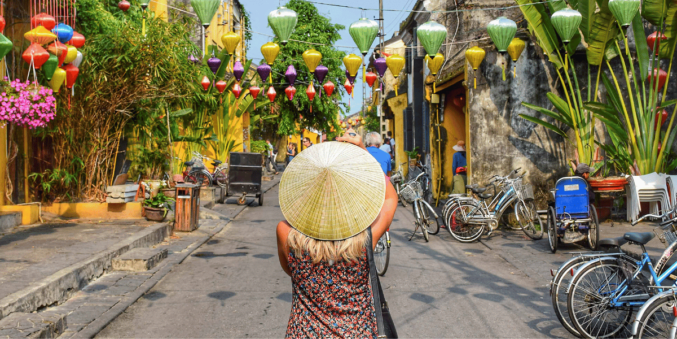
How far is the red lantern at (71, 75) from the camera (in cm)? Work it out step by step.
Opposite edges: (66, 64), (71, 87)
Real span ≈ 36.1 cm
Apparent span = √((71 - 66)² + (87 - 64)²) = 24 px
Focal length ≈ 600 px
Depth = focal length · real span / apparent span = 600 · 36.1 / 24 = 902.5 cm
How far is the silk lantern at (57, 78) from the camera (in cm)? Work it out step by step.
Opposite edges: (62, 68), (53, 91)
Real span ≈ 36.8 cm
Apparent span = √((62 - 53)² + (91 - 68)²) = 25 px
Depth = focal length · real span / apparent span = 600 · 36.8 / 25 = 883.2 cm
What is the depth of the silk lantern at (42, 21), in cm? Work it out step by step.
Opposite edges: (30, 21), (55, 21)
Real span ≈ 34.5 cm
Apparent span = 55 - 30 = 25 px
Depth = focal length · real span / apparent span = 600 · 34.5 / 25 = 828.0 cm
